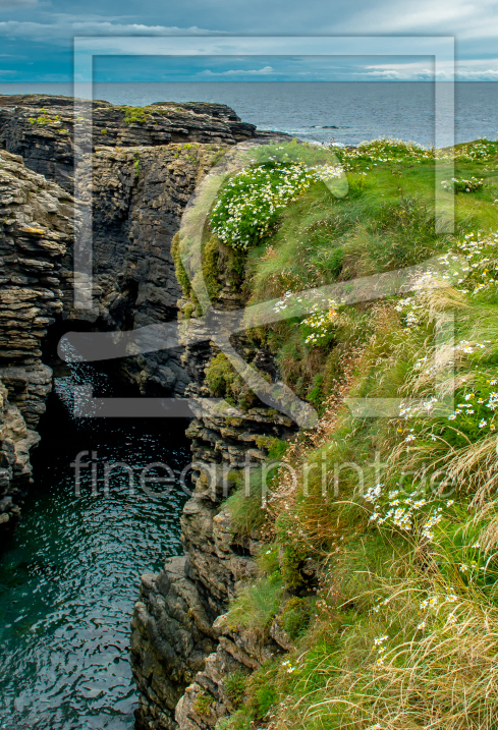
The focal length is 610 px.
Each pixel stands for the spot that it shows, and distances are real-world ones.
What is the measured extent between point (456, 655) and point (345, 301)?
6931 millimetres

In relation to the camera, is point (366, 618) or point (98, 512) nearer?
point (366, 618)

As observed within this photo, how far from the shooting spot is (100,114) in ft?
154

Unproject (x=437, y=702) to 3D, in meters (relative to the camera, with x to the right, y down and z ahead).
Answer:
(1.43, 2.50, 5.04)

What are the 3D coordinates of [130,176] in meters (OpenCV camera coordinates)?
(-7.30, -11.71, 36.63)

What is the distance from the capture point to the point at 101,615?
22.7 m

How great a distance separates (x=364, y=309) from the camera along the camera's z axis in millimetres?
10752

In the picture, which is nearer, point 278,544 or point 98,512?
point 278,544

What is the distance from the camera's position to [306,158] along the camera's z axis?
1743cm

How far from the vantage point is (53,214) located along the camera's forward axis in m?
28.0

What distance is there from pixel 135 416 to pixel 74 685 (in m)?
19.4

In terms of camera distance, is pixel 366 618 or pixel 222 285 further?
pixel 222 285

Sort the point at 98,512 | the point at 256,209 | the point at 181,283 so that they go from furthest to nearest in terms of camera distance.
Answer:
the point at 98,512
the point at 181,283
the point at 256,209

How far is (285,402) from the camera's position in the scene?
12.5m

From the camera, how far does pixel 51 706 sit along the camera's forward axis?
1947 centimetres

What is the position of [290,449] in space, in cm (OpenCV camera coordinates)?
(74, 141, 1105)

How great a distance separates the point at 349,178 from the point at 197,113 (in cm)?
4070

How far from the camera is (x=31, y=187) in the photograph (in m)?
27.6

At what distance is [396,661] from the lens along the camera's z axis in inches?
220

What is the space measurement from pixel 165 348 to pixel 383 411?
2980 centimetres

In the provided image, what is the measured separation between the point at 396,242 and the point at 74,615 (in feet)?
58.2

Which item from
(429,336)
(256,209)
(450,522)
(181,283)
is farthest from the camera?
(181,283)

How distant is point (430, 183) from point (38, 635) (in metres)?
18.9
